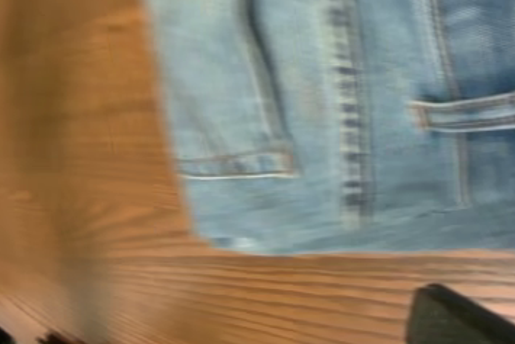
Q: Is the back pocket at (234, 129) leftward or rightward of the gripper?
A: Right
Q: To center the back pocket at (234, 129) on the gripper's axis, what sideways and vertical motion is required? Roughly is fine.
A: Right 1 inch and down 1 inch
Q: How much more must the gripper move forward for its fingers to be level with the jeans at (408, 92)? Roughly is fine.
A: 4 inches
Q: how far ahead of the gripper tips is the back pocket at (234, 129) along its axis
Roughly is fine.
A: 6 inches
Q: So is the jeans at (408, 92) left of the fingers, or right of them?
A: Right
